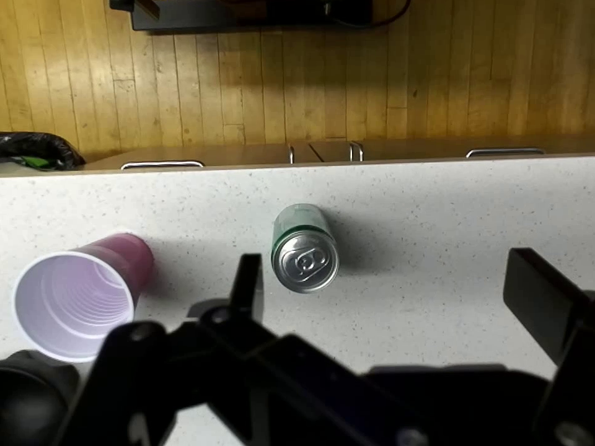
1. Tell me the distance between the camera and the spot at pixel (324, 121).
1331 mm
2. Say how far the spot at pixel (356, 78) is from the bowl located at (5, 402).
1139 mm
3. Does the spot at pixel (569, 181) appear deeper in the image than the spot at pixel (189, 133)?
no
4. Estimate the distance between the camera and the bowl located at (5, 402).
451 mm
5. So is the spot at pixel (332, 197) further from the camera than 260 mm, would you say?
yes
6. How much further from the lens than the spot at pixel (571, 233) is the spot at pixel (356, 78)?
836 mm
7. camera to the spot at pixel (9, 188) distance pls
439 mm
8. If you stretched a string from the spot at pixel (569, 181) straight to the spot at pixel (324, 121), how long would it be?
928 mm
